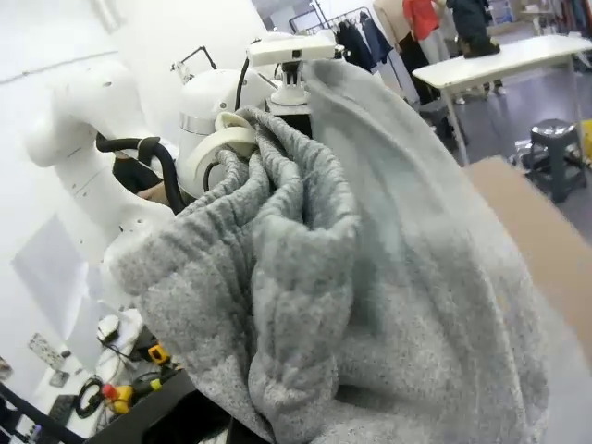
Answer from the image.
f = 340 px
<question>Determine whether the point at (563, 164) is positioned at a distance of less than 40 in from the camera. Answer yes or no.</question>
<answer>No</answer>
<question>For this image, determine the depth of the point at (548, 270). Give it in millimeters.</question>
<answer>Its depth is about 401 mm.</answer>
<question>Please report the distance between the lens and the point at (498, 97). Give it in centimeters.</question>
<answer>It's roughly 317.1 cm from the lens.</answer>
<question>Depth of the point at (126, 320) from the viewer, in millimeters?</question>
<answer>Roughly 1002 mm from the viewpoint.</answer>
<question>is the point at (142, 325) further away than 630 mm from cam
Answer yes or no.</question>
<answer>Yes</answer>
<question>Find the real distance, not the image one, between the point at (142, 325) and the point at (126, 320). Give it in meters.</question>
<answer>About 0.077 m, straight-line.</answer>
